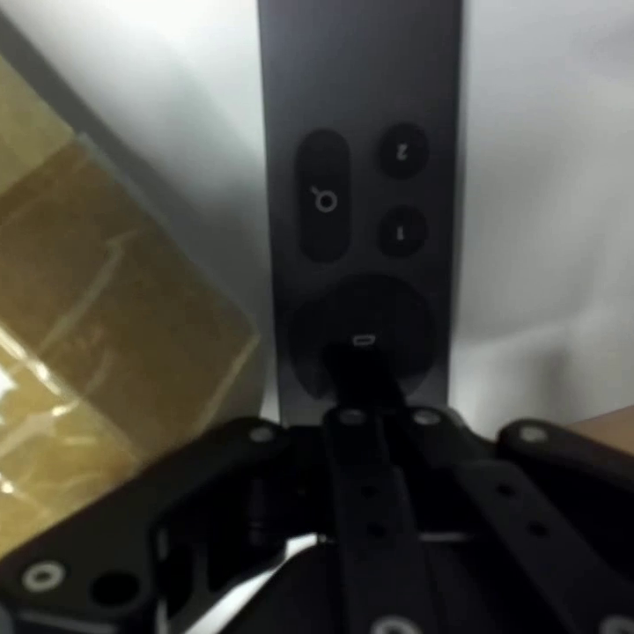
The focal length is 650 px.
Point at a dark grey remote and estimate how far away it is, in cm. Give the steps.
Location: (362, 55)
Endpoints: (269, 212), (455, 212)
Apparent span = 455 − 269 = 186 px
True span ≈ 4.7 cm
Depth = focal length × true span / apparent span = 650 × 4.7 / 186 = 16.4 cm
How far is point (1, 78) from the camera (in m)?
0.110
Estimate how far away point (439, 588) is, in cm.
8.4
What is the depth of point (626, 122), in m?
0.162
